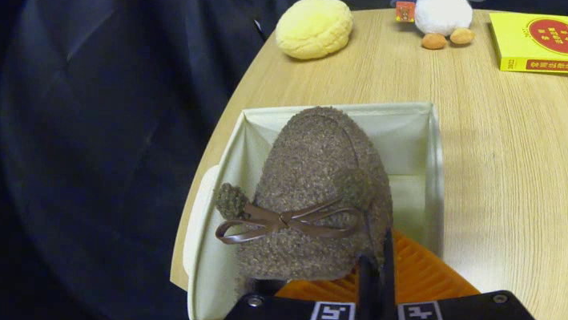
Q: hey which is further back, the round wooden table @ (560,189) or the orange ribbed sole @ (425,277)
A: The round wooden table.
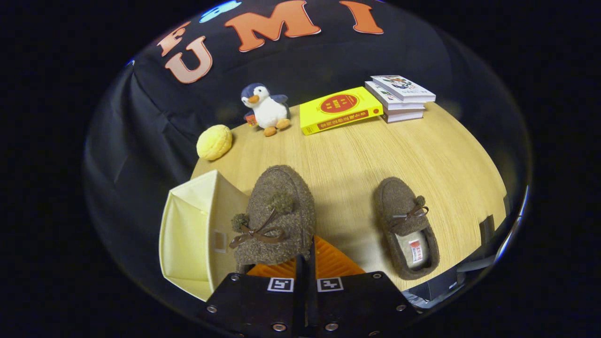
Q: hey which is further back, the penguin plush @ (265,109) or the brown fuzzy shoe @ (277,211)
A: The penguin plush.
